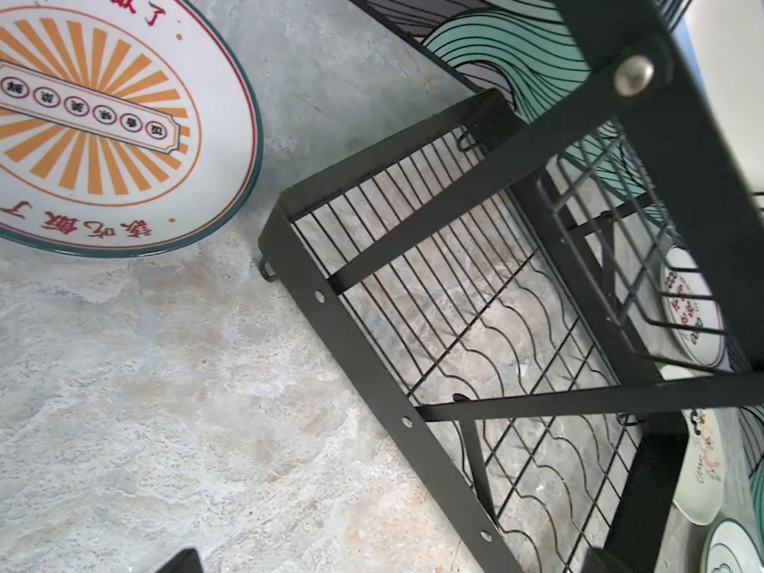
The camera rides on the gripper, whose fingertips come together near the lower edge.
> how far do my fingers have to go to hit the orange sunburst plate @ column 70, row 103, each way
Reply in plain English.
7.7 inches to the left, 4.0 inches up and 8.7 inches forward, relative to the hand.
